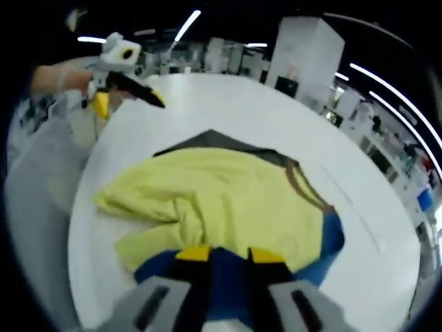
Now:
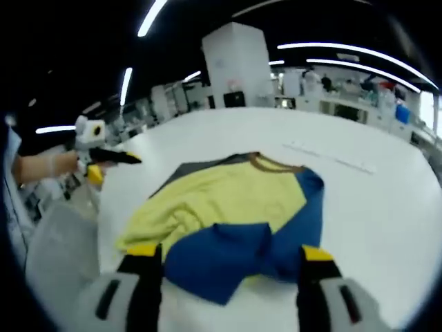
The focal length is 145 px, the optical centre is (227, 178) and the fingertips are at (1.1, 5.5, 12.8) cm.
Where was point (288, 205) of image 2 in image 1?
[303, 249]
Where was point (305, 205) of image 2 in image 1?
[318, 262]
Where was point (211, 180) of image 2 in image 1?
[234, 169]
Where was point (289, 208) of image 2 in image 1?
[302, 254]
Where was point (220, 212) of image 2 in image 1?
[229, 214]
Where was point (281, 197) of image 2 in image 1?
[300, 235]
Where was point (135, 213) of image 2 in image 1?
[131, 168]
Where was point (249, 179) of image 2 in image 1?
[277, 192]
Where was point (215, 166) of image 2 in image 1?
[246, 153]
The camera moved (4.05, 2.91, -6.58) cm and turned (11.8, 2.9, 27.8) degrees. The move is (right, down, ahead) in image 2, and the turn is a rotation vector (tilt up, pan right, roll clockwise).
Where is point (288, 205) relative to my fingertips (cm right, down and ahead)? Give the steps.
In image 1: (303, 249)
Lens distortion: too large to triangulate
Depth by eye ~ 22.2 cm
Right of the camera ~ 10.0 cm
Down from the camera ~ 4.4 cm
Offset = (right, down, depth) - fingertips = (10.0, 4.4, 22.2) - (1.1, 5.5, 12.8) = (8.9, -1.1, 9.4) cm
Between the fingers? no
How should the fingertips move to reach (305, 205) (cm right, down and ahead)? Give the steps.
In image 1: (318, 262)
Lens distortion: too large to triangulate
Depth by eye ~ 19.9 cm
Right of the camera ~ 12.1 cm
Down from the camera ~ 4.3 cm
Offset = (right, down, depth) - fingertips = (12.1, 4.3, 19.9) - (1.1, 5.5, 12.8) = (11.0, -1.2, 7.1) cm
Between the fingers? no
